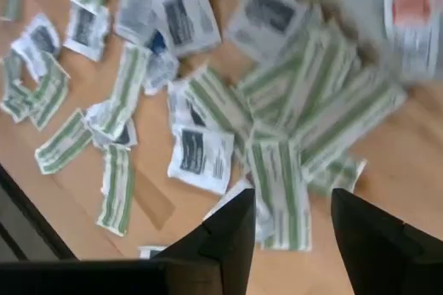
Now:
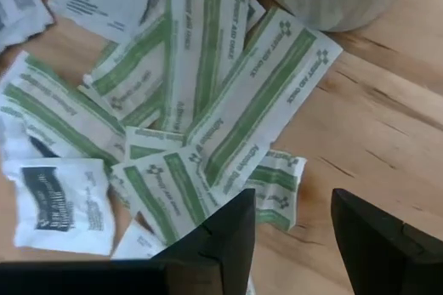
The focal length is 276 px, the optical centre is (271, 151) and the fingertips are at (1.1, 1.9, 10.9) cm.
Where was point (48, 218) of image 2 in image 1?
[187, 163]
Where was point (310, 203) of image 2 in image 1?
[364, 192]
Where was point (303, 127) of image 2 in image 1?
[369, 142]
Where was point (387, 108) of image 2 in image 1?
[429, 141]
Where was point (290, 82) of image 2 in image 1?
[367, 111]
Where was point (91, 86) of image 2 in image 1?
[240, 88]
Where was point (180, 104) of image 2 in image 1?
[291, 111]
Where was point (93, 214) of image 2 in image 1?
[218, 167]
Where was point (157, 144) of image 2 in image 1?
[272, 132]
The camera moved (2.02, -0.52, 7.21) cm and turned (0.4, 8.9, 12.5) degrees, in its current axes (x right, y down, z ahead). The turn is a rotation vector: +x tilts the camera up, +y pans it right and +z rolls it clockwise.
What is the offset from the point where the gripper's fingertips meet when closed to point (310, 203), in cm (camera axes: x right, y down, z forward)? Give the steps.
Same point in image 1: (364, 192)
Lens distortion: small
Corrected for the turn = (364, 192) rotated by (-0.4, -8.9, -12.5) degrees = (325, 177)
Shift in y = 177 - 203 = -26 px
Pixels from centre = 177 - 151 = 26 px
Depth = (focal length * move down - pixels from centre * move ahead) / shift = (276 * (-0.52) - 26 * 7.21) / (-26) = (-143.52 - 187.46) / (-26) = -330.98 / (-26) = 12.7 cm
Right of the camera = (x - centre x) * depth / focal length = (310 - 271) * 12.7 / 276 = 1.8 cm
Down from the camera = (y - centre y) * depth / focal length = (203 - 151) * 12.7 / 276 = 2.4 cm
Offset = (right, down, depth) - fingertips = (1.8, 2.4, 12.7) - (1.1, 1.9, 10.9) = (0.7, 0.5, 1.8) cm
Between the fingers? maybe
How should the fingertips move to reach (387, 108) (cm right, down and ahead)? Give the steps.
Same point in image 1: (429, 141)
Lens distortion: small, but there's too little parallax to triangulate reliably
Depth by eye ≈ 11.5 cm
Right of the camera = (x - centre x) * depth / focal length = (387 - 271) * 11.5 / 276 = 4.8 cm
Down from the camera = (y - centre y) * depth / focal length = (108 - 151) * 11.5 / 276 = -1.8 cm
Offset = (right, down, depth) - fingertips = (4.8, -1.8, 11.5) - (1.1, 1.9, 10.9) = (3.7, -3.7, 0.6) cm
Between the fingers? no
